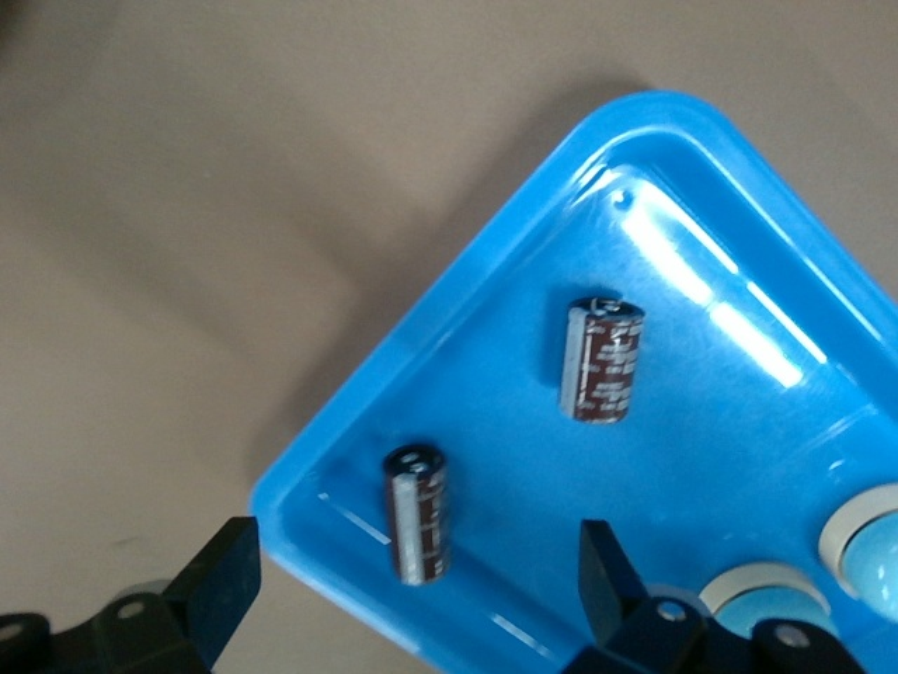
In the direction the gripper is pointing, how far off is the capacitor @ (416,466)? Approx. 3.2 inches.
